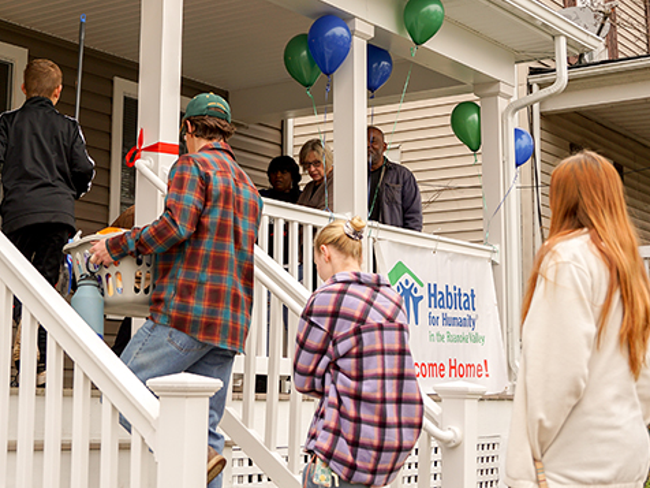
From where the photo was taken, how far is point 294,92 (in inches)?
372

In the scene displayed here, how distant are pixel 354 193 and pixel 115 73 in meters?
2.85

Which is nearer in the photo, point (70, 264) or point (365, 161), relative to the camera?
point (70, 264)

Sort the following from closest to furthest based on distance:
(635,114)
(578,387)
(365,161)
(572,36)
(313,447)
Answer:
1. (578,387)
2. (313,447)
3. (365,161)
4. (572,36)
5. (635,114)

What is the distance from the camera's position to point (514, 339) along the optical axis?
858 centimetres

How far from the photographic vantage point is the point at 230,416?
15.5 ft

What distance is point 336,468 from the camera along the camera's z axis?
3.06m

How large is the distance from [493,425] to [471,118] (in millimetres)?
2628

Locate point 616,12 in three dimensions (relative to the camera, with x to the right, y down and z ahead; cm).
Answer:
(451, -359, 1606)

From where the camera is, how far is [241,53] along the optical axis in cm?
876

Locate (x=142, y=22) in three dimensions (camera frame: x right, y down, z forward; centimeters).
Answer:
(-100, -121, 544)

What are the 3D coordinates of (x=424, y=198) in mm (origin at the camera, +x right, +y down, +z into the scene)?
(1216, -557, 12575)

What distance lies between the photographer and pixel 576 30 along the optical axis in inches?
344

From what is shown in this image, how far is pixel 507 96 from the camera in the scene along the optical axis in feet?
28.8

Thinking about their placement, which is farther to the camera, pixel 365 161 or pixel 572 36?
pixel 572 36

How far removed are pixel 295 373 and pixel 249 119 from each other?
6828 millimetres

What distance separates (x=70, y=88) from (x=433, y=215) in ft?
18.4

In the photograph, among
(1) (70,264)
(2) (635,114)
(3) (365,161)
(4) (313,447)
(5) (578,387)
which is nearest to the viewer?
(5) (578,387)

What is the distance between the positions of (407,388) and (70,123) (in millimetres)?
2477

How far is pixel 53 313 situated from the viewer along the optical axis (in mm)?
3297

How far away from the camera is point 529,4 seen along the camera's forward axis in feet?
26.4

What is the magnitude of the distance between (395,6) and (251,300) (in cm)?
416

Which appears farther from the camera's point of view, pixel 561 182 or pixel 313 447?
pixel 313 447
